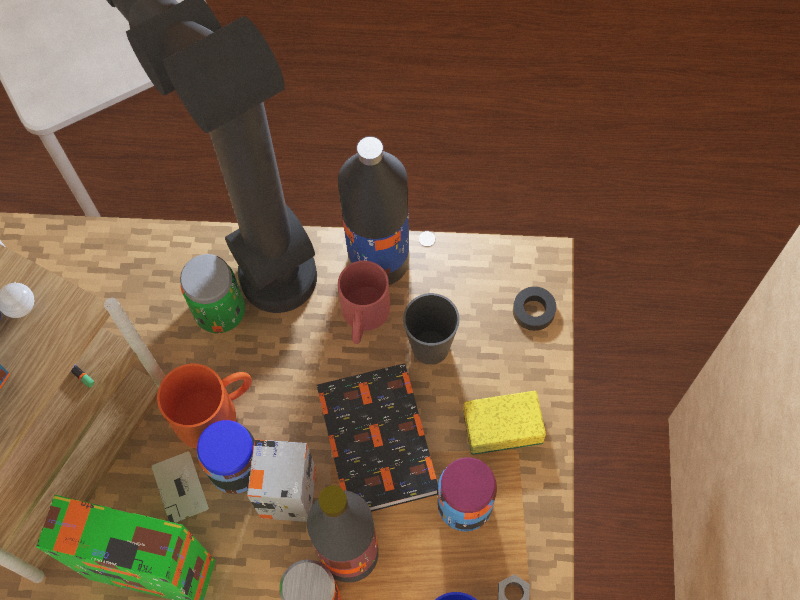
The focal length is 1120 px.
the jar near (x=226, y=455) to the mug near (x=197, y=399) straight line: 0.16m
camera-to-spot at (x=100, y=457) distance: 1.50m
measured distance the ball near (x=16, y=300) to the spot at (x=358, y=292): 0.51m
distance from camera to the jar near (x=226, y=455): 1.41m
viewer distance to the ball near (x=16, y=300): 1.25m
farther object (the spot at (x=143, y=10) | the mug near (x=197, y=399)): the mug near (x=197, y=399)
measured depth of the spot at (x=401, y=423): 1.50m
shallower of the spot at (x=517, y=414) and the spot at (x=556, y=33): the spot at (x=517, y=414)
